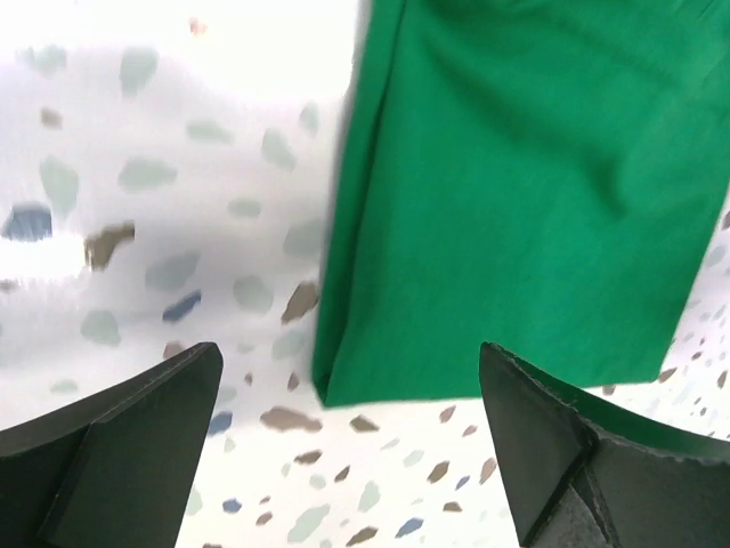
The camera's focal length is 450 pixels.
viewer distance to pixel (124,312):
6 inches
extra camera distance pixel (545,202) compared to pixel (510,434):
4 inches
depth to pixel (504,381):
5 inches
